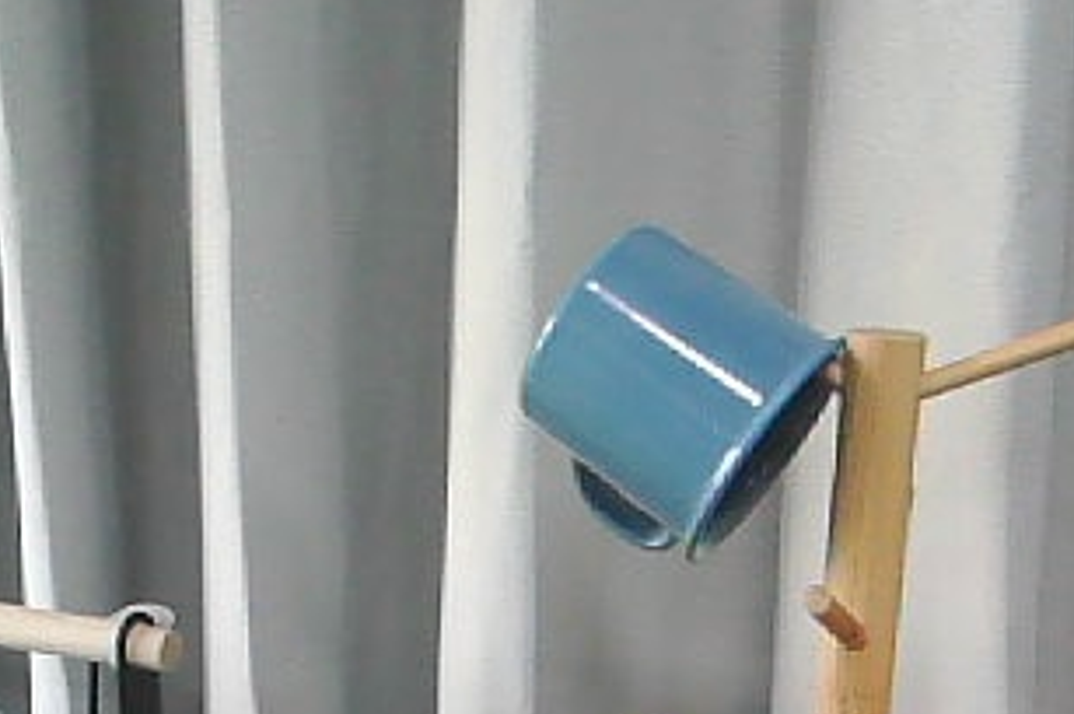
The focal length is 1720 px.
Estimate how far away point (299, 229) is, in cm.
66.2
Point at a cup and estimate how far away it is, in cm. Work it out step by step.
Location: (676, 383)
Edges: (550, 319), (777, 470)
Apparent size = √((777 − 550)² + (470 − 319)²) = 273 px
True size ≈ 7.6 cm
Depth = focal length × true size ÷ apparent size = 1720 × 7.6 ÷ 273 = 47.9 cm
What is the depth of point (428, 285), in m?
0.671
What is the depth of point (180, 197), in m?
0.676
